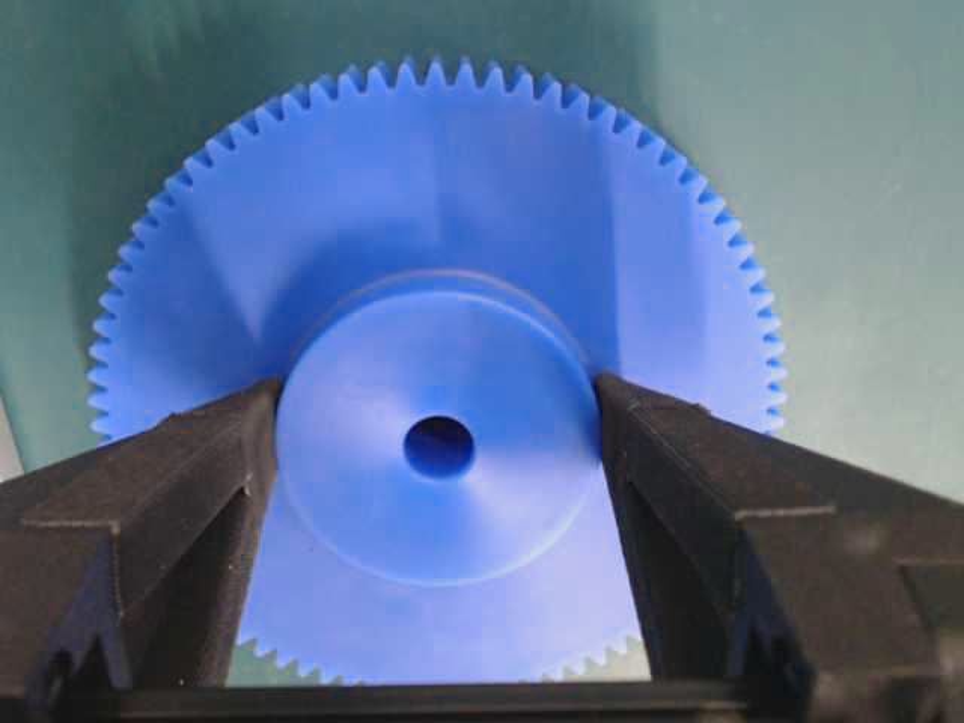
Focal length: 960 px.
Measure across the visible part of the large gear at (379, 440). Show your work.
Real span ≈ 12.1 cm
Edge pixels: (246, 642), (603, 103)
Apparent span = √((603 - 246)² + (642 - 103)²) = 647 px
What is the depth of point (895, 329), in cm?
18.3
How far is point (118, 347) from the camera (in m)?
0.167
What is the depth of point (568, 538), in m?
0.178
